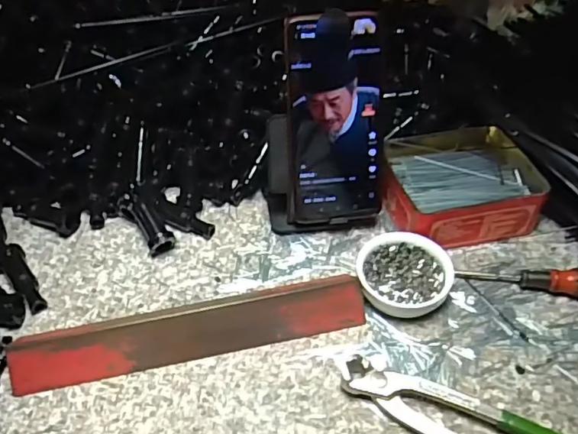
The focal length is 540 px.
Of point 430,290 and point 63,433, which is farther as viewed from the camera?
point 430,290

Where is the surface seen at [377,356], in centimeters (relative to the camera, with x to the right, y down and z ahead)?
(6.5, 10.2, 40.1)

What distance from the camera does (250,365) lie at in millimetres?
395

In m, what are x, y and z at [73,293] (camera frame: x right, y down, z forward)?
(-0.178, 0.063, 0.441)

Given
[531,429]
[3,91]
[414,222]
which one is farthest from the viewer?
[3,91]

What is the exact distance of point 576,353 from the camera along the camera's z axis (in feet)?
1.330

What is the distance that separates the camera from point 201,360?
39.8 centimetres

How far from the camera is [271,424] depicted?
0.365 m

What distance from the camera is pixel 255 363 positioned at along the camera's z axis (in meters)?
0.396

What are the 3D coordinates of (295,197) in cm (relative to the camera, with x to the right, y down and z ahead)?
(0.6, -1.7, 46.7)

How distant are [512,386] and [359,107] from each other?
236 millimetres

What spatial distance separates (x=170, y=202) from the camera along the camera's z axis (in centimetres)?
50.3

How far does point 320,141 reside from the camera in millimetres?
448

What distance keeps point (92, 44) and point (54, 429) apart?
368 mm

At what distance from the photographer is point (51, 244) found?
0.480 metres

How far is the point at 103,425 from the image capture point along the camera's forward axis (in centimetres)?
36.3

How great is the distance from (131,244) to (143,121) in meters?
0.131

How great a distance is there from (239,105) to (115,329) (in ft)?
0.765

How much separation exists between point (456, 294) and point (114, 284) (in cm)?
28.0

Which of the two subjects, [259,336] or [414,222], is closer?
[259,336]

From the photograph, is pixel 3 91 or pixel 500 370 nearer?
pixel 500 370

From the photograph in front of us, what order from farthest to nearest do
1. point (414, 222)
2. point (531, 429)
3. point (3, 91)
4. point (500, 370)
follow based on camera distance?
1. point (3, 91)
2. point (414, 222)
3. point (500, 370)
4. point (531, 429)

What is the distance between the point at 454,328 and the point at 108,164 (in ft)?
1.147
